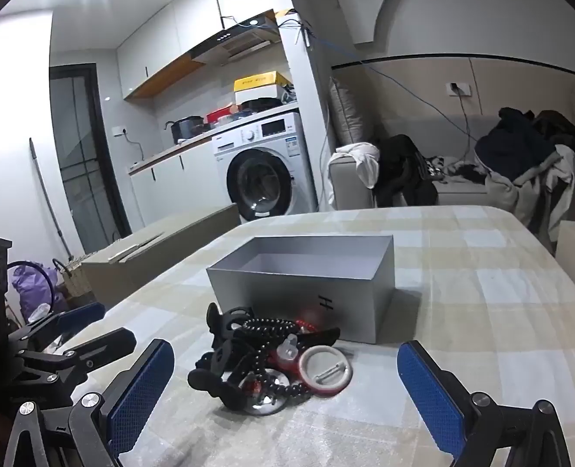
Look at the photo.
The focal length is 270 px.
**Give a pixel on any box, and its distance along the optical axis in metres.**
x=301, y=288, 0.228 m

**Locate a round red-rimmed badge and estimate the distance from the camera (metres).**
x=325, y=373, 0.181 m

